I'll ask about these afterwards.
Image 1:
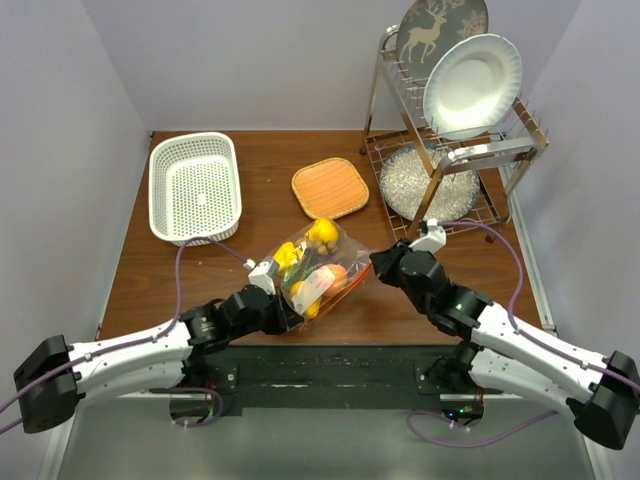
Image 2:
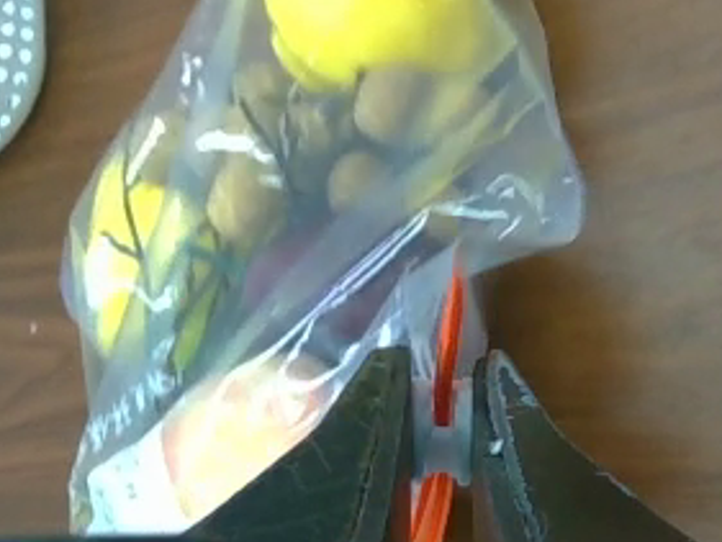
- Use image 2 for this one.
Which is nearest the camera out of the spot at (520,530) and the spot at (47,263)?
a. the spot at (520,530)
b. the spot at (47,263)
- a
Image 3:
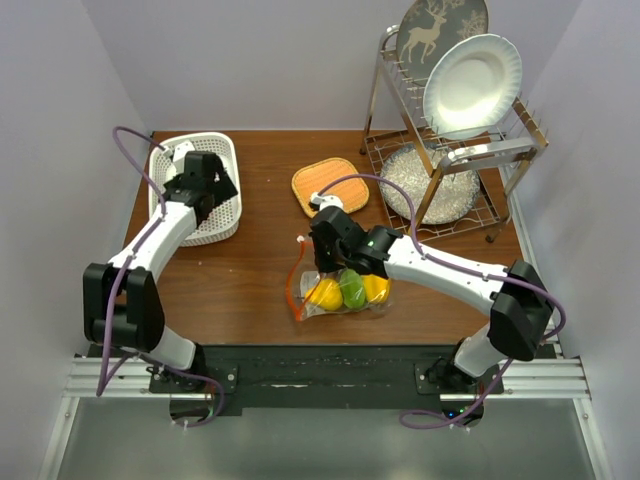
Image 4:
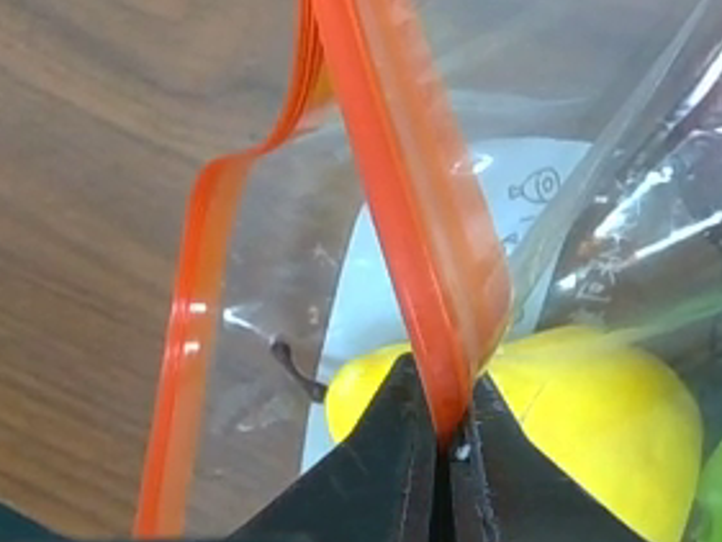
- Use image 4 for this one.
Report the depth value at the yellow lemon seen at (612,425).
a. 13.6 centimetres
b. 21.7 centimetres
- b
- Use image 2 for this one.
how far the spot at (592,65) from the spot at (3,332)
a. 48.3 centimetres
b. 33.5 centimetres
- b
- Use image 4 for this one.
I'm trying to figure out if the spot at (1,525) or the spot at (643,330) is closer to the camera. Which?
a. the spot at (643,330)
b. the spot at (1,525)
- a
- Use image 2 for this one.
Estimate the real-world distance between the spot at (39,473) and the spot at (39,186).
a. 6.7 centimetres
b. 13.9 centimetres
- b
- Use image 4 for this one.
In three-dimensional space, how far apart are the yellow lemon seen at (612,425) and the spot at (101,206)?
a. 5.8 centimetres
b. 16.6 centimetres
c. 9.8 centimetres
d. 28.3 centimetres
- b
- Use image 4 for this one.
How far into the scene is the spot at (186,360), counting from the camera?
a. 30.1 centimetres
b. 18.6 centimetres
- a
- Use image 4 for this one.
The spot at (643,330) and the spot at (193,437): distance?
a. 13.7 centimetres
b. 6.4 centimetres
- a
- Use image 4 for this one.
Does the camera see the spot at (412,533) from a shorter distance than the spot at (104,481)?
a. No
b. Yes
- b
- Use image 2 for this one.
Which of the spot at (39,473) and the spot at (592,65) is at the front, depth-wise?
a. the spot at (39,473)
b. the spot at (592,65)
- b
